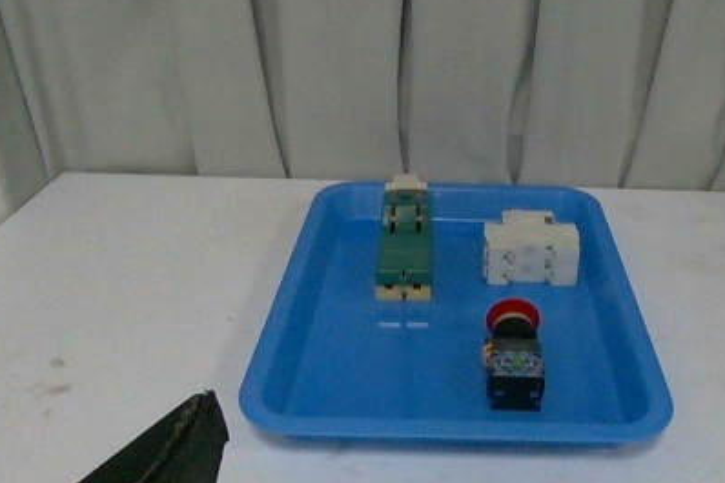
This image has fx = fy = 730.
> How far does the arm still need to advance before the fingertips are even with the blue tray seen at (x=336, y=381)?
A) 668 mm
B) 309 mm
B
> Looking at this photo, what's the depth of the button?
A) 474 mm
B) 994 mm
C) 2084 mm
A
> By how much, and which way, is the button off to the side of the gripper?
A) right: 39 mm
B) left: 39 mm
A
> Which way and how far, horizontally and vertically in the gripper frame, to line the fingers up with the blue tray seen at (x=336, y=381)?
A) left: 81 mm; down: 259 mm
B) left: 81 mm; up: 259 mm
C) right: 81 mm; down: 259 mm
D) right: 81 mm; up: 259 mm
A
